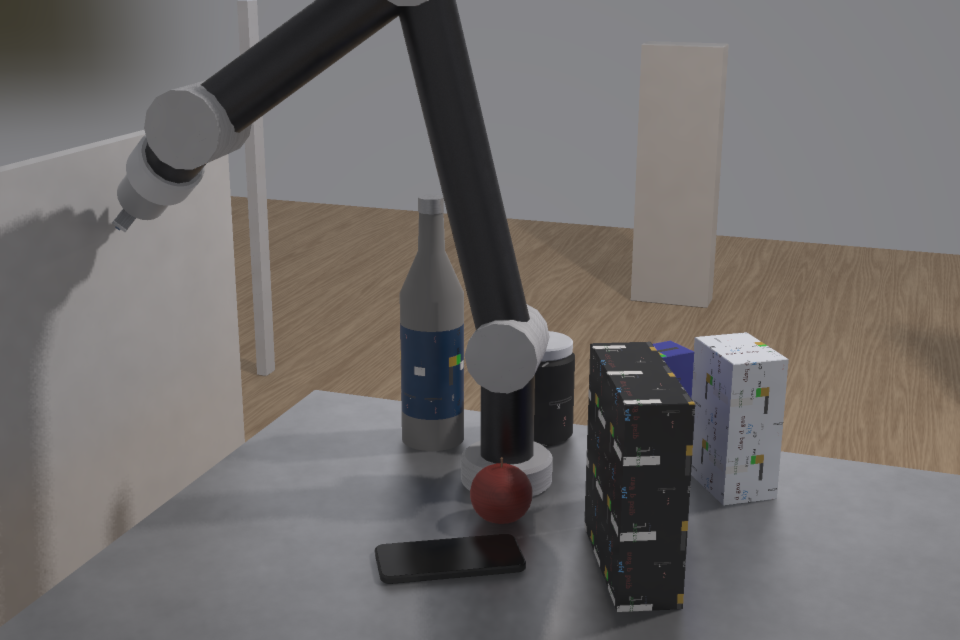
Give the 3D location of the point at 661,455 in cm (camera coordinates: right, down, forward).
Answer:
(16.0, 11.9, 108.6)

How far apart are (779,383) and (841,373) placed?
2848 millimetres

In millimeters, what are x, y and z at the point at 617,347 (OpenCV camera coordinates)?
(135, 27, 1217)

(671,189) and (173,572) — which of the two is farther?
(671,189)

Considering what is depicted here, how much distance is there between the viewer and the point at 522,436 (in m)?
1.351

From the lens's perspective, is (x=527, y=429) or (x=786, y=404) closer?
(x=527, y=429)

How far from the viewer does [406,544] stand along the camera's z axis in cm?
123.6

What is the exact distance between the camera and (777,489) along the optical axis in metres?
1.353

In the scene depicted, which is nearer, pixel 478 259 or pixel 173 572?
pixel 173 572

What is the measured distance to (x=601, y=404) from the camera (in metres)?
1.179

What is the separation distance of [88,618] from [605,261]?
14.353ft

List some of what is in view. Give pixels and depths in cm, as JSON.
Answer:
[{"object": "bottle", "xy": [432, 339], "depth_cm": 143.4}, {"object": "box", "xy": [738, 417], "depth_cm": 131.1}]

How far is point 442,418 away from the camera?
1467 mm

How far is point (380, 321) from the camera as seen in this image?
14.883 feet

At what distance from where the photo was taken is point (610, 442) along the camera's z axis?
114.0 cm

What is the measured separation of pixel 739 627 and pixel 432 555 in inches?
11.91

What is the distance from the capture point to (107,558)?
122.3 cm

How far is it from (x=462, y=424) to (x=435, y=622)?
1.345 ft
